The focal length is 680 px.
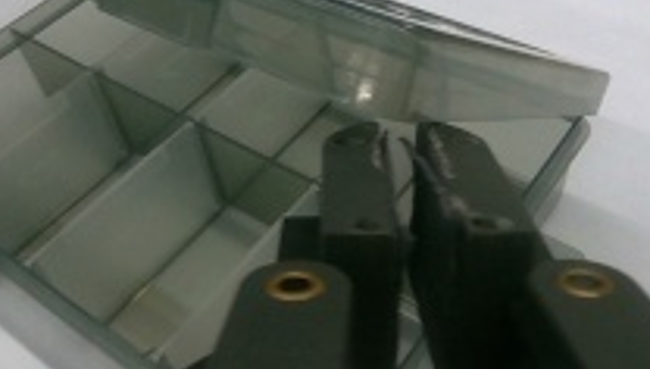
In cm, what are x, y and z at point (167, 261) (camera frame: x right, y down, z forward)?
(-5.1, 2.5, 22.4)

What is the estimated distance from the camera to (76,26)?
0.266 m

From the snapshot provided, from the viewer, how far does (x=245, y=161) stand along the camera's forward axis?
0.206 meters

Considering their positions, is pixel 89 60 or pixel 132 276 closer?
pixel 132 276

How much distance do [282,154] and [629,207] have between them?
12.1 centimetres

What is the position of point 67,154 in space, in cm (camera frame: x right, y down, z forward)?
(-8.7, -1.0, 23.4)

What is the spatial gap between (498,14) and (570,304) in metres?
0.248

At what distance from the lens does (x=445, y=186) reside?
8.9 centimetres

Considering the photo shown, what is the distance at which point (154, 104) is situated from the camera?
8.62 inches

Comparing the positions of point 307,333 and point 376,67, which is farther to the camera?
point 376,67

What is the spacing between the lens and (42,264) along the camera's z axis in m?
0.181

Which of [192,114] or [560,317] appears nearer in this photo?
[560,317]

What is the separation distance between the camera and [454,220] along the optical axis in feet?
0.267

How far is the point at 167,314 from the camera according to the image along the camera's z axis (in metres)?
0.212

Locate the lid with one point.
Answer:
(235, 10)

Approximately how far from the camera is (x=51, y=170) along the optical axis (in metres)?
0.231

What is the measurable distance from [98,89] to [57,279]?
2.91 inches

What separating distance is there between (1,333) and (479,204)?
0.183 m
